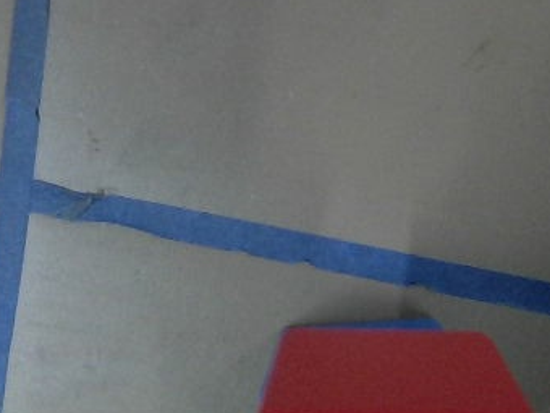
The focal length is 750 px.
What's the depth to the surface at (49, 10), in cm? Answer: 21.8cm, roughly.
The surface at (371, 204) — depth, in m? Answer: About 0.217m from the camera.
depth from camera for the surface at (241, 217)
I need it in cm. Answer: Approximately 22.1cm.
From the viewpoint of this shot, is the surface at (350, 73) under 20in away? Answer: Yes.
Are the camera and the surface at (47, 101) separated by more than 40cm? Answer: No.
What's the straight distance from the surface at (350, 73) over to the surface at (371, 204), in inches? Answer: About 1.5in.
